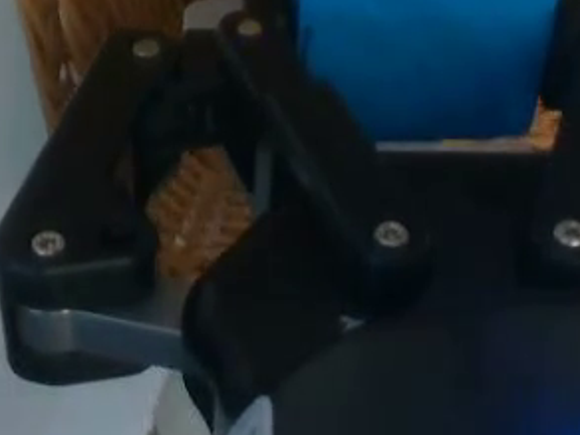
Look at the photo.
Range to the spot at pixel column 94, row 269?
0.148 m
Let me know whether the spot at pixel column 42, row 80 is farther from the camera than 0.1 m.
Yes
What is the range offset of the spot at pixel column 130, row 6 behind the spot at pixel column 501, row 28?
0.101 m
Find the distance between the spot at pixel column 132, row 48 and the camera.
0.191 m
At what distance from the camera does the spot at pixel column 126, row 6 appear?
0.294 m
